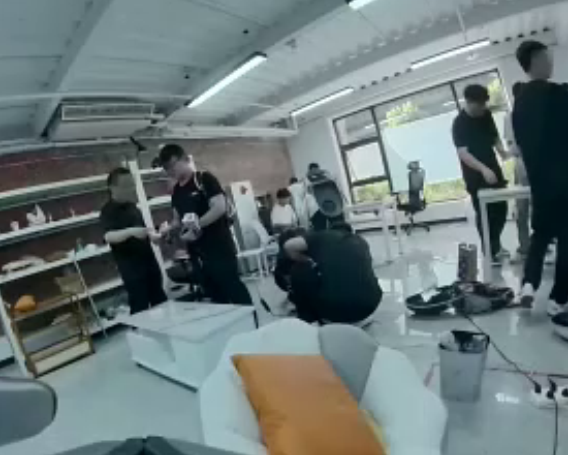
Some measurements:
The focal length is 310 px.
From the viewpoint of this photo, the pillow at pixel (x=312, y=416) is 0.83 meters away.
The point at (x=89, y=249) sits 2.94 meters from the camera.
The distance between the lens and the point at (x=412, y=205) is 5.72 meters.
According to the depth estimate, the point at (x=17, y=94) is 2.38 meters from the camera.
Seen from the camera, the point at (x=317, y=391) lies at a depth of 0.94 meters.
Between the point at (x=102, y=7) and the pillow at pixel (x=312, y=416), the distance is 2.70 meters.
